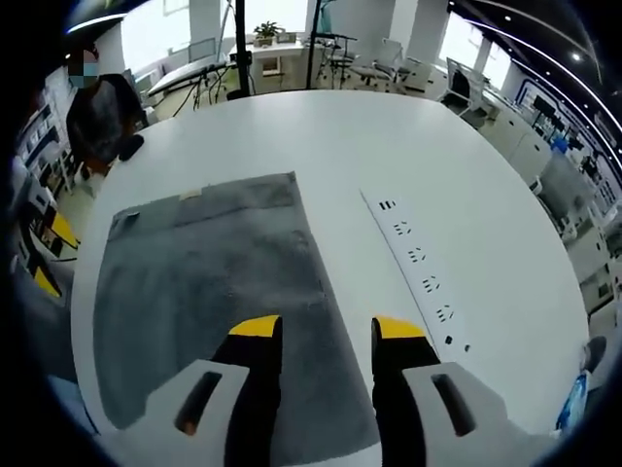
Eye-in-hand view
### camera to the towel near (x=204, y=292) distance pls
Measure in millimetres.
That's 191 mm.

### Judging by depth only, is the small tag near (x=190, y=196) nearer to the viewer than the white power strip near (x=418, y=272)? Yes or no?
No

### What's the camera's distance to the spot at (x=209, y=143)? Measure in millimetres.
Around 351 mm.

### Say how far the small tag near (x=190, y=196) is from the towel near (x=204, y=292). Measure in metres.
It comes to 0.159 m.

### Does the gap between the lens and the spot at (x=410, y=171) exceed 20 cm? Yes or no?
Yes

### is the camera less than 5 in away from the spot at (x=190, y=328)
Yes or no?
No

